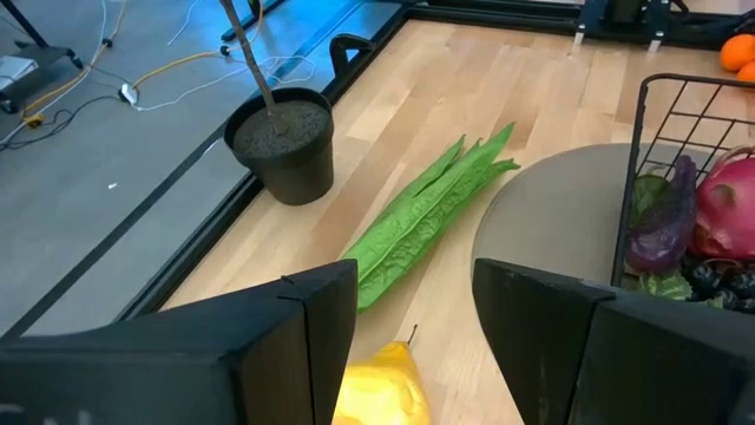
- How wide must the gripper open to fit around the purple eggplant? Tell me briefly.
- Something like 0.039 m.
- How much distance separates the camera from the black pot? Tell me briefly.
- Close to 0.448 m.
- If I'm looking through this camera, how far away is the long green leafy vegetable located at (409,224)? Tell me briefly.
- It's roughly 0.393 m from the lens.
